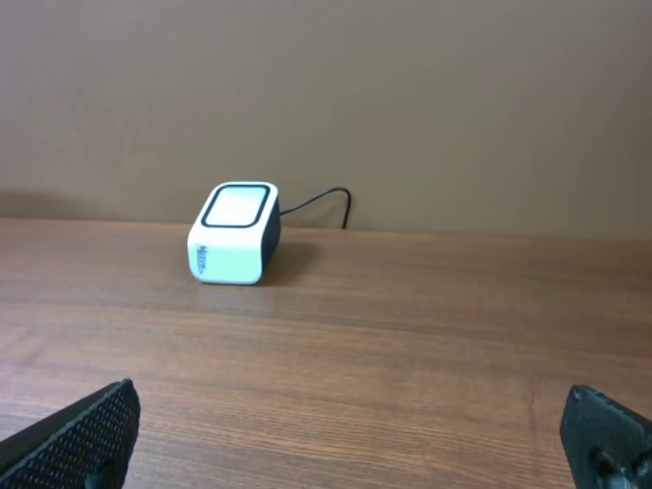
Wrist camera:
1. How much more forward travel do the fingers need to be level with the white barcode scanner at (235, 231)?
38.6 cm.
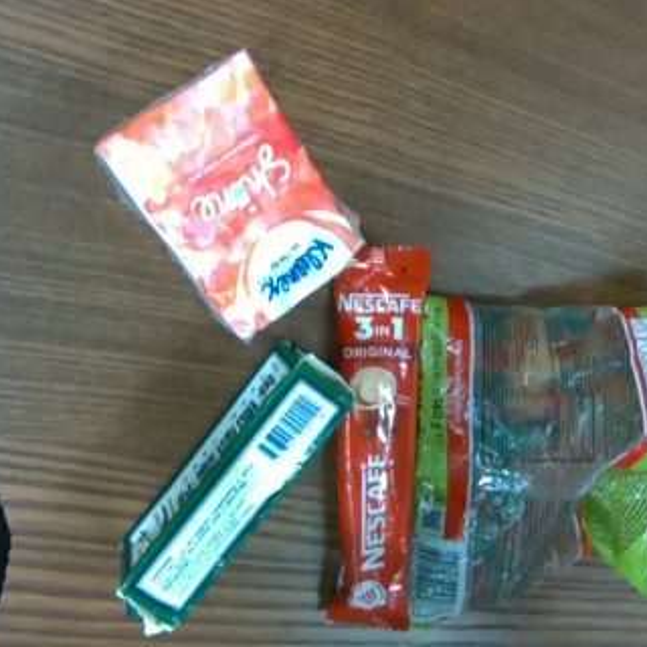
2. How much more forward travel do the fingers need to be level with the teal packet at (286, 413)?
9.9 cm.
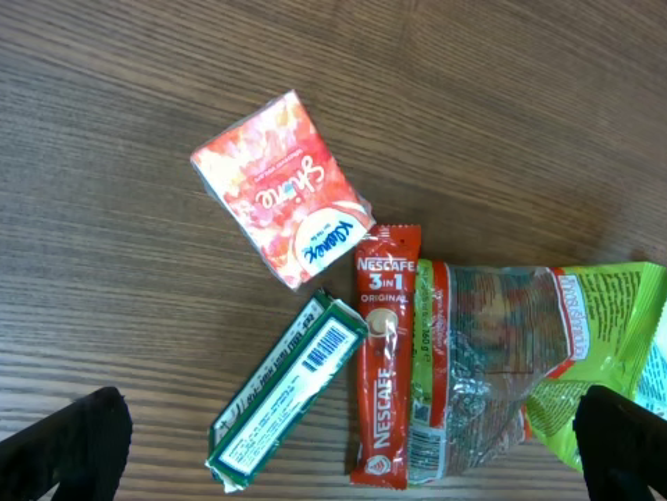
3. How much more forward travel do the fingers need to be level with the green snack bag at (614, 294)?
15.2 cm.
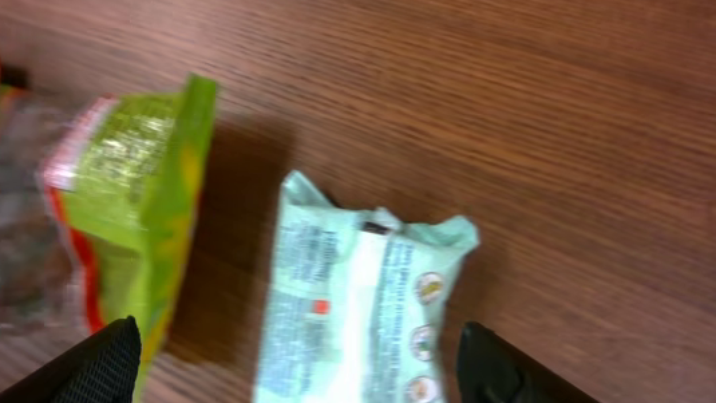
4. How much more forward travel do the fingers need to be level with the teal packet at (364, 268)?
5.8 cm.
